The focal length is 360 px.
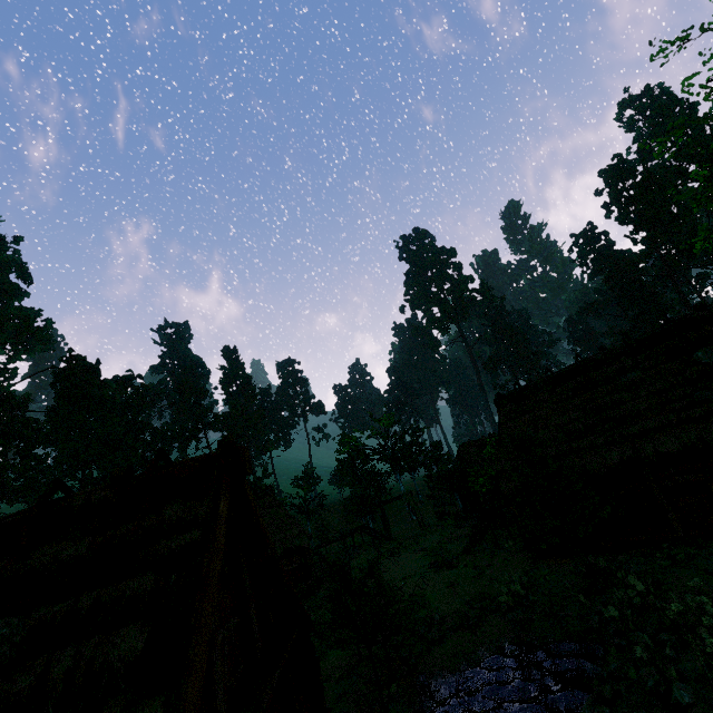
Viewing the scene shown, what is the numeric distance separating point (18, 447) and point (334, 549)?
36.5 meters

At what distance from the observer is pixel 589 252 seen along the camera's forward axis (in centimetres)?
6825

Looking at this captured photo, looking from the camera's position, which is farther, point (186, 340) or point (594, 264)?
point (186, 340)

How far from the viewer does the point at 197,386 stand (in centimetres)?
6500

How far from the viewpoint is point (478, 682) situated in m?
11.9

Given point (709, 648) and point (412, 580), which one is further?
point (412, 580)

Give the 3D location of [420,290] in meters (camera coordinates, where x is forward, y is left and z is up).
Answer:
(75.25, -13.52, 13.99)

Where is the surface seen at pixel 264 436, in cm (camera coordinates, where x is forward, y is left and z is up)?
(6800, 1753, -1519)

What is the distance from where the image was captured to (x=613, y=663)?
370 inches

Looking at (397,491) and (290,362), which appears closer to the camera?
(397,491)

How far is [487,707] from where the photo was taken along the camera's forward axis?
35.0 feet

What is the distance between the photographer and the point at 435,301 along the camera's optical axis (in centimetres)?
7238

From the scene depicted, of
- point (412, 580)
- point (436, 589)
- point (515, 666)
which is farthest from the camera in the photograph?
point (412, 580)

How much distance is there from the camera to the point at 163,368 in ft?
231

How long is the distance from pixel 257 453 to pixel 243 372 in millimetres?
16736

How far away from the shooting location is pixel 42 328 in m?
50.4

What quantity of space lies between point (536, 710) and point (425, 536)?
862 inches

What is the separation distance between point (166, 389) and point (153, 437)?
632 inches

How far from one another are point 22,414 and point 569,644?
5121 cm

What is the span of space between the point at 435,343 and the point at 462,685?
66944 mm

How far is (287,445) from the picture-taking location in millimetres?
69625

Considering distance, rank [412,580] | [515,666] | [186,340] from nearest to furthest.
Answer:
[515,666]
[412,580]
[186,340]

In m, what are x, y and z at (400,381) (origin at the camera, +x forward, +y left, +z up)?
(75.81, -9.36, -5.33)
